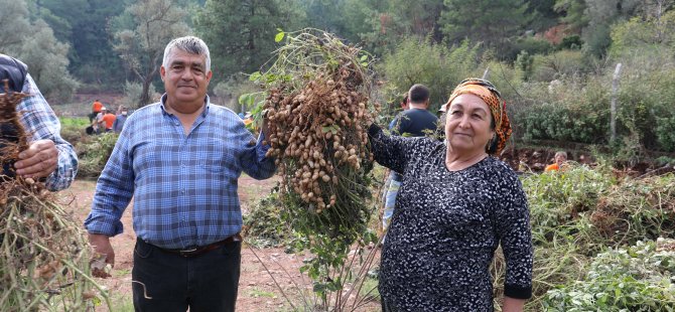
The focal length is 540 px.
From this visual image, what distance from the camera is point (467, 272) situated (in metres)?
2.10

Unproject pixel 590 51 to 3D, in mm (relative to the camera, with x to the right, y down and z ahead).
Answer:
(11031, -4540, 23469)

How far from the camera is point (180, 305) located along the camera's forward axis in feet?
8.11

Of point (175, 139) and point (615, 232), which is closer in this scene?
point (175, 139)

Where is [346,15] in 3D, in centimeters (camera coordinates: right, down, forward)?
(71, -1172, 4497)

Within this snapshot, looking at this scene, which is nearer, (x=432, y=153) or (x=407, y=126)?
(x=432, y=153)

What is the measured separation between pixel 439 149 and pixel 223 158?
969 mm

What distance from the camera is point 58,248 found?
1.41 m

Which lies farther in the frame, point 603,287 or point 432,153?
point 603,287

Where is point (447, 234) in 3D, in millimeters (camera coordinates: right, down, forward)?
(430, 304, 2102)

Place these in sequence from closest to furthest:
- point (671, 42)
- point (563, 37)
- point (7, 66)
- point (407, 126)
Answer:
point (7, 66), point (407, 126), point (671, 42), point (563, 37)

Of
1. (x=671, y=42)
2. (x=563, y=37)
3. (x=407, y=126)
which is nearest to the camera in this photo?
(x=407, y=126)

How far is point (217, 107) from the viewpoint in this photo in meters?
2.61

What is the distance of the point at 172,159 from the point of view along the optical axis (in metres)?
2.40

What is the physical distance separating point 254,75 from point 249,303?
290cm

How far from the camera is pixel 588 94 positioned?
11.0 meters

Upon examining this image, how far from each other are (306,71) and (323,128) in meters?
0.32

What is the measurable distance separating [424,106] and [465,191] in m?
3.87

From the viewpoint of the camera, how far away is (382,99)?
2887mm

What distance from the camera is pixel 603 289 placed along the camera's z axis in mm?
3318

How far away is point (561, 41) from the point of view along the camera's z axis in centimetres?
2694

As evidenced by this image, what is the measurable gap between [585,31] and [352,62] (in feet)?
92.5

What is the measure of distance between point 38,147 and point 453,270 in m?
1.52
